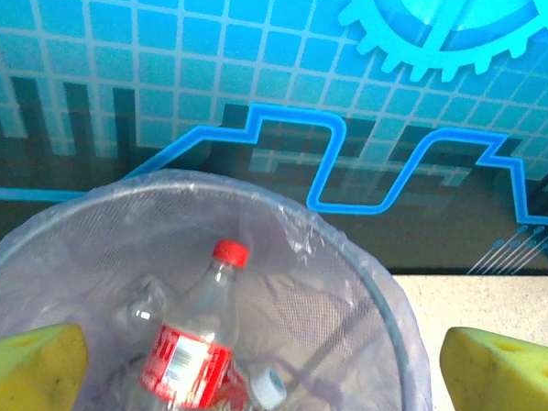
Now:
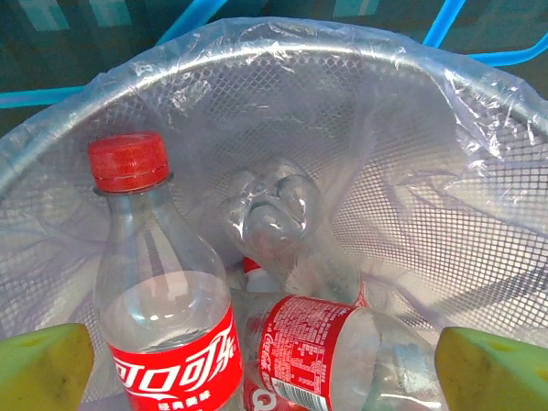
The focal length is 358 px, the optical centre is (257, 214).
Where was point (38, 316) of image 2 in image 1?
[22, 324]
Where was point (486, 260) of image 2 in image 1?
[320, 322]
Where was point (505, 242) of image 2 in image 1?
[326, 308]
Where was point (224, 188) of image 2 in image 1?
[158, 269]
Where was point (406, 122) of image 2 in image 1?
[264, 231]
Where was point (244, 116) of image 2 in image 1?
[174, 221]
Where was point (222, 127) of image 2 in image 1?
[160, 227]
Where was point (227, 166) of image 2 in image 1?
[161, 253]
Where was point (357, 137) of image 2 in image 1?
[241, 239]
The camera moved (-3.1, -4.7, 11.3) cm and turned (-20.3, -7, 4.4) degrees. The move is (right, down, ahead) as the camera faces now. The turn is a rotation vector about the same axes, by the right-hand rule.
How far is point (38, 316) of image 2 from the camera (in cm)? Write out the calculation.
In image 1: (22, 324)
Lens distortion: small
Without the rotation = (22, 324) rotated by (20.3, 7, -4.4) degrees = (93, 205)
Shift in y = 205 − 316 = -111 px
Pixels from centre = 205 − 214 = -9 px
Depth = (focal length × move down − pixels from centre × move ahead) / shift = (358 × (-4.7) − (-9) × 11.3) / (-111) = (-1682.6 − (-101.7)) / (-111) = -1580.9 / (-111) = 14.2 cm
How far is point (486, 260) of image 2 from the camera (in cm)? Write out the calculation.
In image 1: (320, 322)
Lens distortion: small
Without the rotation = (320, 322) rotated by (20.3, 7, -4.4) degrees = (367, 186)
Shift in x = 367 − 486 = -119 px
Pixels from centre = 367 − 257 = 110 px
Depth = (focal length × move right − pixels from centre × move ahead) / shift = (358 × (-3.1) − 110 × 11.3) / (-119) = (-1109.8 − 1243) / (-119) = -2352.8 / (-119) = 19.8 cm
